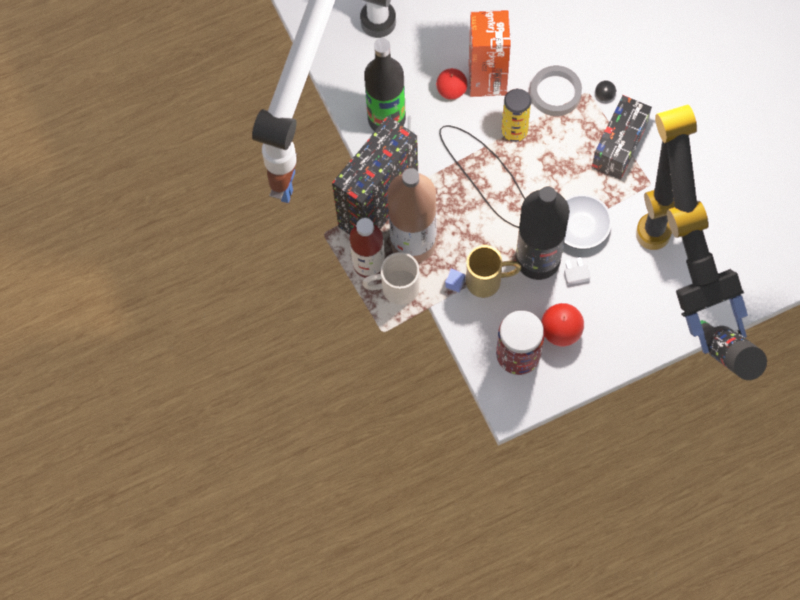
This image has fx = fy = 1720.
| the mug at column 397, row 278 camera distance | 3.28 metres |
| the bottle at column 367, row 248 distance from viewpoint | 3.15 metres |
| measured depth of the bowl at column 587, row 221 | 3.31 metres |
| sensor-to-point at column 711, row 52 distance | 3.43 metres |
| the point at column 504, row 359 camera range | 3.16 metres |
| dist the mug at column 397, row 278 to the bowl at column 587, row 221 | 0.38 metres |
